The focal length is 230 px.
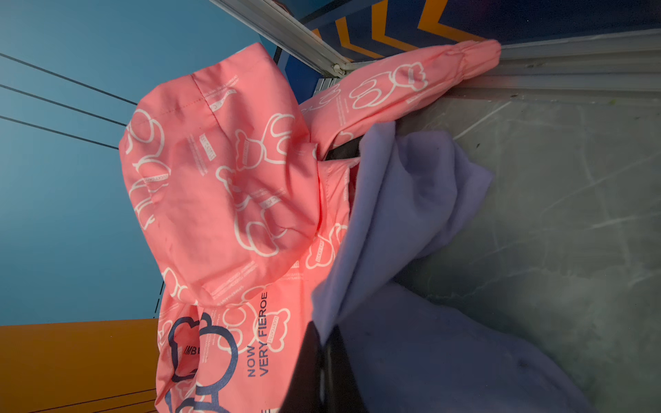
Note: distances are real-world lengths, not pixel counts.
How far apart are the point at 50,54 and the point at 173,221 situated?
0.364 metres

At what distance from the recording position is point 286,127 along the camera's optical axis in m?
0.183

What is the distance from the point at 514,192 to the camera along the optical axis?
0.158 metres

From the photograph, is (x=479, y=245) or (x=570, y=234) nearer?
(x=570, y=234)

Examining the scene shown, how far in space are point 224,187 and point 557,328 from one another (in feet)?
0.687

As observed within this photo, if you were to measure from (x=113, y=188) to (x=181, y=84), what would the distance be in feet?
1.054

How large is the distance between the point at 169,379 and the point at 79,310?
0.350 metres

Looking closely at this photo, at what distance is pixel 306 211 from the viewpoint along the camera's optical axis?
174mm

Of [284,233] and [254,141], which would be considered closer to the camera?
[284,233]

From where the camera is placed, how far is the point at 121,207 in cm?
40.1

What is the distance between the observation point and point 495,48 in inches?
7.22

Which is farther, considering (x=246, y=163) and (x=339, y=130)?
(x=339, y=130)

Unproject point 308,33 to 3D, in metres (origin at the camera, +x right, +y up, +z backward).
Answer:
(-0.027, 0.268, -0.400)

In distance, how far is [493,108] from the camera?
178mm

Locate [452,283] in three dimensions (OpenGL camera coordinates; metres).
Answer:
(0.099, -0.060, -0.178)

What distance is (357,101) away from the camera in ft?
0.661

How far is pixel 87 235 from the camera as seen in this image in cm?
39.2

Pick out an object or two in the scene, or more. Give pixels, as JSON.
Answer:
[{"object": "dark glasses graphic", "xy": [202, 353]}]
